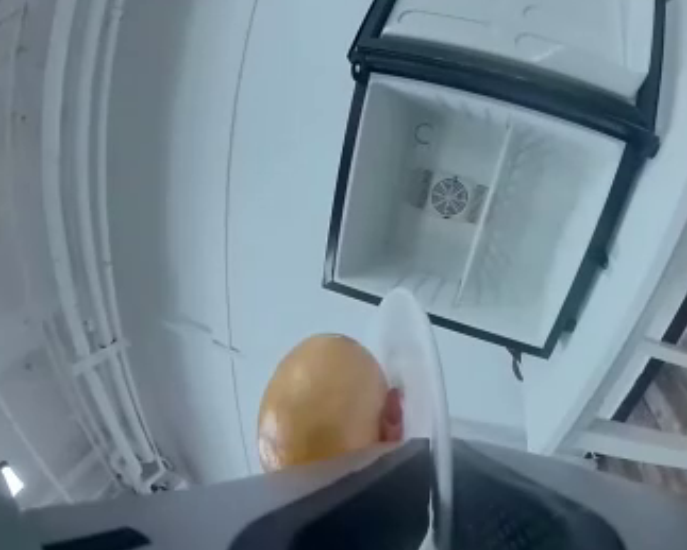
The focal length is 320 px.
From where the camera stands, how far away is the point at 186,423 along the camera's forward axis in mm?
2532

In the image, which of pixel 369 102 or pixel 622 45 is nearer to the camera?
pixel 622 45

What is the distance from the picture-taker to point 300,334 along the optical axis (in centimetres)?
164.4

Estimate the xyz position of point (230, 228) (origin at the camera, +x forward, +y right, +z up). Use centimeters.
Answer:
(162.6, -55.9, 22.7)

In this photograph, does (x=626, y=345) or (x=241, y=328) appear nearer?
(x=626, y=345)

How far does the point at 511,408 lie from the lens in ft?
4.044

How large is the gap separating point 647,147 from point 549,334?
0.348m

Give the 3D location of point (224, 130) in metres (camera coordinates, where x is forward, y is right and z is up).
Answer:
(1.467, -0.574, 0.657)

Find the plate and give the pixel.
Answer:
[422, 383]

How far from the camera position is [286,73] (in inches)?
49.27

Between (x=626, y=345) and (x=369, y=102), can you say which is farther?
(x=369, y=102)

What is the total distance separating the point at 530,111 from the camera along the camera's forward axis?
1.276 ft

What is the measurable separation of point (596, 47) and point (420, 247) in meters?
0.537

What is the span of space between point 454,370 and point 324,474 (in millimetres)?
1352

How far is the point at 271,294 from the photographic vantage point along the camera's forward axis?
164.5 cm

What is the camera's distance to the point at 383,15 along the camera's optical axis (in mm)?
421

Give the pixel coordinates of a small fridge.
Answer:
(479, 213)

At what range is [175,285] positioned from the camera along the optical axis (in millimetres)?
1961

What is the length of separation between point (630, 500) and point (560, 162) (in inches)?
27.07
